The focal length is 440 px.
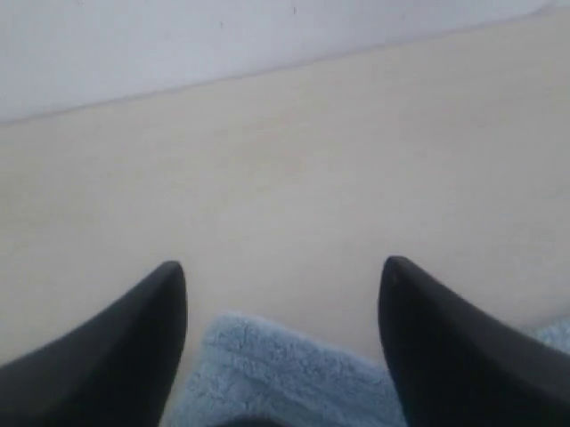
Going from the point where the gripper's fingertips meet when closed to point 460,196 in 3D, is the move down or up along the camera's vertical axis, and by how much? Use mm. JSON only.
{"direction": "up", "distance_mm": 31}

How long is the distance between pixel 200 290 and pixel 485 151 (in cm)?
19.9

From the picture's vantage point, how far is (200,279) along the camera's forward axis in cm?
23.8

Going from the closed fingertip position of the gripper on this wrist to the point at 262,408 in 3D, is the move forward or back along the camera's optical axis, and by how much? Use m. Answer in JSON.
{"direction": "forward", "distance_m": 0.075}

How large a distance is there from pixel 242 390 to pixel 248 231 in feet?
0.287

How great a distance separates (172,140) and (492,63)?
0.251 meters

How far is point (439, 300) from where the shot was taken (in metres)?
0.092

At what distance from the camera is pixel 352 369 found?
19.6 centimetres

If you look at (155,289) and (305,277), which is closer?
(155,289)

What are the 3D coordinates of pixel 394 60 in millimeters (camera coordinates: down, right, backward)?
(-108, 89, -354)

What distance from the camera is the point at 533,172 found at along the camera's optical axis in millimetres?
273

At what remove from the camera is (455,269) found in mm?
232

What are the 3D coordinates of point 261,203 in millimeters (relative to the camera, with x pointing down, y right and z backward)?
(6, -14, -269)

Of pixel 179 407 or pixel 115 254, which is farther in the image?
pixel 115 254

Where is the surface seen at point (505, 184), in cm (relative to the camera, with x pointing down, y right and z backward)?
(-0.6, 13.4, -26.8)

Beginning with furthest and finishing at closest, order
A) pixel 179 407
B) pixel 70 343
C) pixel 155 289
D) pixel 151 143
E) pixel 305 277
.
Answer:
pixel 151 143, pixel 305 277, pixel 179 407, pixel 155 289, pixel 70 343

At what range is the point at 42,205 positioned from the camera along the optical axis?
27.7cm

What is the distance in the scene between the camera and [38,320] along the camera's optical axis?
9.00 inches

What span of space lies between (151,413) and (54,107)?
0.947ft

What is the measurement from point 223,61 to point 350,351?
22.8cm

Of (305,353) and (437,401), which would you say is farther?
(305,353)

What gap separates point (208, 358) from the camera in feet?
0.691

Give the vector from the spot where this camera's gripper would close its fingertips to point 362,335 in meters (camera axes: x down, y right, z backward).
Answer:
(0.037, 0.037, -0.093)

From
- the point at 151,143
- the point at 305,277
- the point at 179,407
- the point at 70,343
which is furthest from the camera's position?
the point at 151,143

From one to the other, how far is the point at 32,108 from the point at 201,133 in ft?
0.403

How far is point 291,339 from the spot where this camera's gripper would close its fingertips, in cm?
10.1

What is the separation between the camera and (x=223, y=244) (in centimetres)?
25.2
